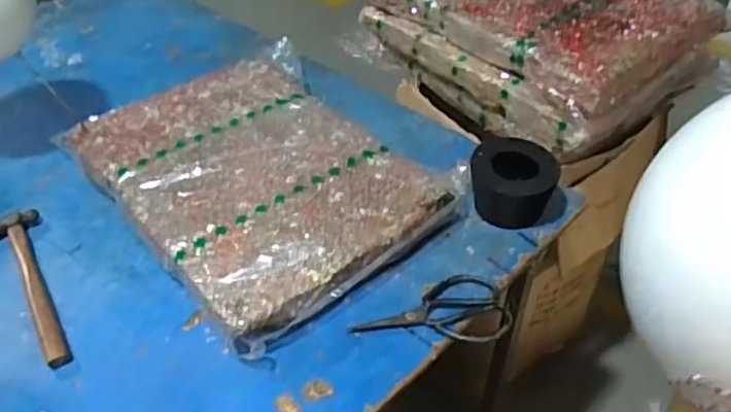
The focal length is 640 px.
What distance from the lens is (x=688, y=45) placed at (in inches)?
42.17

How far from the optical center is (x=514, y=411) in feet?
4.606

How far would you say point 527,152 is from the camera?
34.98 inches

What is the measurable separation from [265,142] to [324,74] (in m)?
0.306

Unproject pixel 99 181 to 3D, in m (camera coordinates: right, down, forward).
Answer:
(-0.389, -0.035, 0.935)

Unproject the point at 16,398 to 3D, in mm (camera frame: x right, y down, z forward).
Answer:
(-383, 211, 704)

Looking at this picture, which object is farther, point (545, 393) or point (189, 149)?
point (545, 393)

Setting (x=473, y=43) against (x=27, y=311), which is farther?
(x=473, y=43)

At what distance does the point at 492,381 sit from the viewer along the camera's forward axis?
3.963 feet

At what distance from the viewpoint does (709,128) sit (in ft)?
1.059

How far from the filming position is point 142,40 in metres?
1.385

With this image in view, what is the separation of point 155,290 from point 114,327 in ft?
0.225

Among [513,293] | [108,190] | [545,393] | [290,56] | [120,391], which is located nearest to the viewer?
[120,391]

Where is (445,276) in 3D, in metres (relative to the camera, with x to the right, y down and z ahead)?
(0.102, 0.090, 0.815)

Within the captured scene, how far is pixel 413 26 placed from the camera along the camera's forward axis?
3.968ft

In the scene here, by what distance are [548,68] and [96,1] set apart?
110.3cm

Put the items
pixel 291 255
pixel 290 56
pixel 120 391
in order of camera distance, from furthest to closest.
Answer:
pixel 290 56
pixel 291 255
pixel 120 391

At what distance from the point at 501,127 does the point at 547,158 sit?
228mm

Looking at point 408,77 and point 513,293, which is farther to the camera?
point 408,77

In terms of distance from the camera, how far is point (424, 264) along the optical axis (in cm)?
83.8

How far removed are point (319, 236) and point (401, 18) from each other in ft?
1.969

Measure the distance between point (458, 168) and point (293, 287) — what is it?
1.035 ft

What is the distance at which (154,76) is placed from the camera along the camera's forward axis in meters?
1.244
